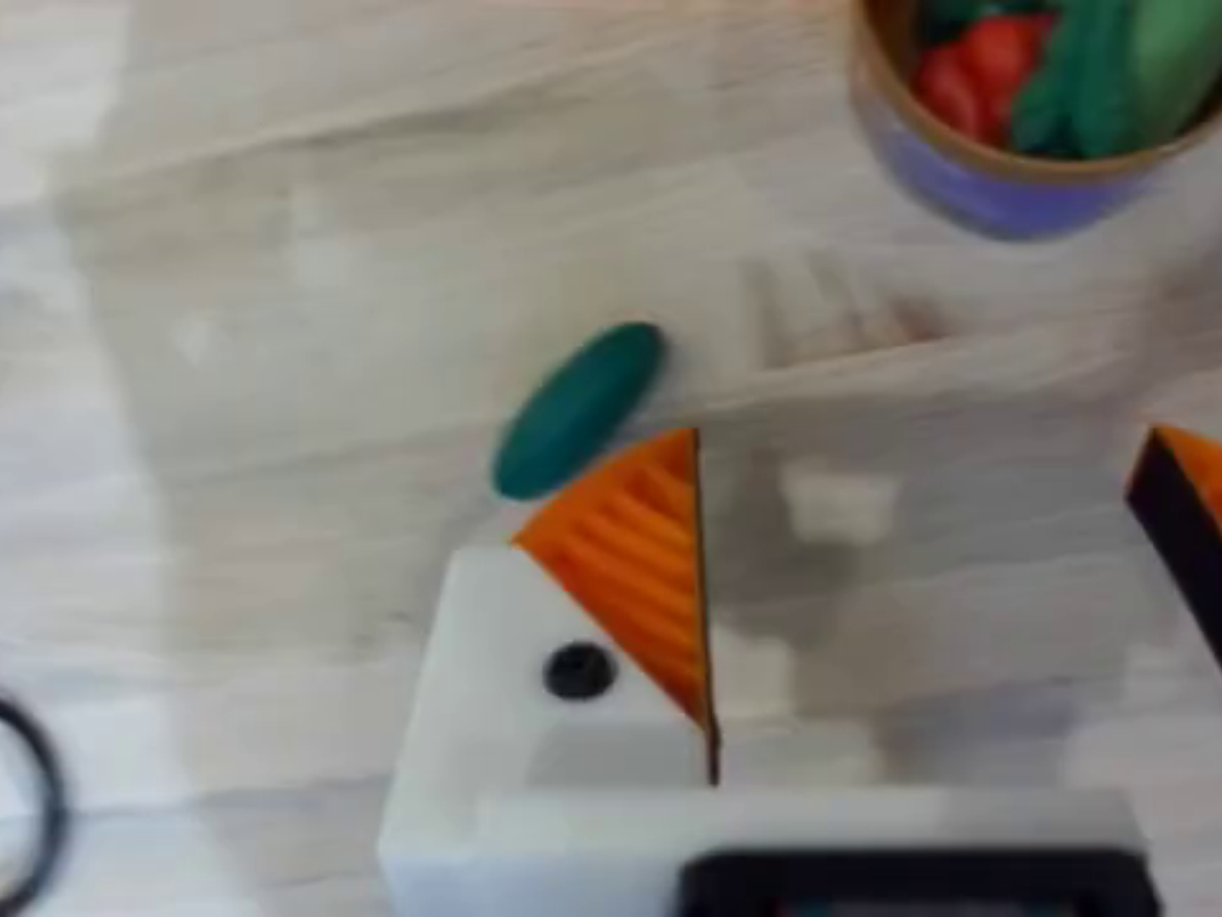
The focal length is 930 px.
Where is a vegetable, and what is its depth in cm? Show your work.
Position in the image: (579, 406)
Endpoints: (505, 496), (649, 324)
Apparent size = √((649 - 505)² + (496 - 324)²) = 224 px
Actual size ≈ 9.0 cm
Distance from the camera = focal length × actual size / apparent size = 930 × 9.0 / 224 = 37.4 cm
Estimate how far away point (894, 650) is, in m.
0.366
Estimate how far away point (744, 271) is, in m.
0.399
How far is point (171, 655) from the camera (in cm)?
41.7
